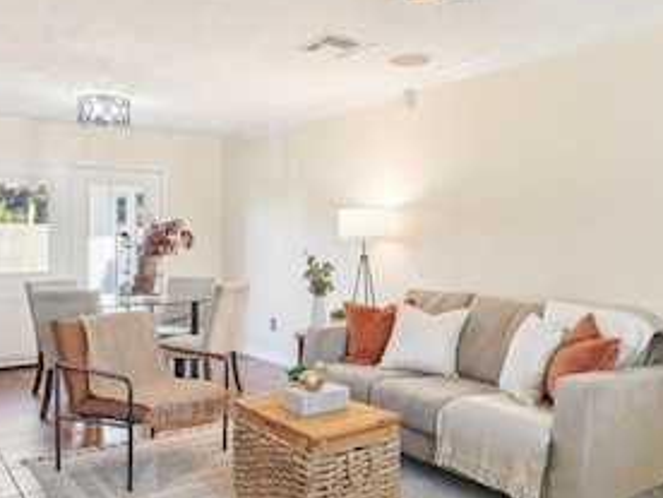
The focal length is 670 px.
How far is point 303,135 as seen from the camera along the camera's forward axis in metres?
6.08

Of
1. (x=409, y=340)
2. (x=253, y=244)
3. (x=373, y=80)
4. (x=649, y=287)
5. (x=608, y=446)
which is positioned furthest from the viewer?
(x=253, y=244)

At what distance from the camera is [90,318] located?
12.5ft

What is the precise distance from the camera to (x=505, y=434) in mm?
2689

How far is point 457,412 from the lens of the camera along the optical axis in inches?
116

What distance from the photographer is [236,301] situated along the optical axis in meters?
4.23

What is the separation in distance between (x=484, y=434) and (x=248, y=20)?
235 cm

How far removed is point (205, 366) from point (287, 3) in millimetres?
2512

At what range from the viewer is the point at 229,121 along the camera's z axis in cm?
642

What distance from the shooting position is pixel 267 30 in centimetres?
366

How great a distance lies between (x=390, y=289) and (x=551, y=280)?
5.22 ft

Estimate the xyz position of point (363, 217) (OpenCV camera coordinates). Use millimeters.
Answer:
(259, -224, 4816)

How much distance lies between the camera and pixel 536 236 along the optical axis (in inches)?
147

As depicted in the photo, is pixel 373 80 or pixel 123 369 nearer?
pixel 123 369

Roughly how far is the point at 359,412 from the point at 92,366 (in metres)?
1.58

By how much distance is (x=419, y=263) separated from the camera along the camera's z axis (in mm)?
4694

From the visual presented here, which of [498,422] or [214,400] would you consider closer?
[498,422]

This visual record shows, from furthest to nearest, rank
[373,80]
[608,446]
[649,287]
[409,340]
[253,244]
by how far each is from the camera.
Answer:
1. [253,244]
2. [373,80]
3. [409,340]
4. [649,287]
5. [608,446]

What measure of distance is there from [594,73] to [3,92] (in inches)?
170

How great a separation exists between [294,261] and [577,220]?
3239 mm

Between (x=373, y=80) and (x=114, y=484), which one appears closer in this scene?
(x=114, y=484)

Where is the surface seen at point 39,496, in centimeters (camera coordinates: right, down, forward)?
(-131, 114, 329)

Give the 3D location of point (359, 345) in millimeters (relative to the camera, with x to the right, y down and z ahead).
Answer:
(186, 572, 3978)
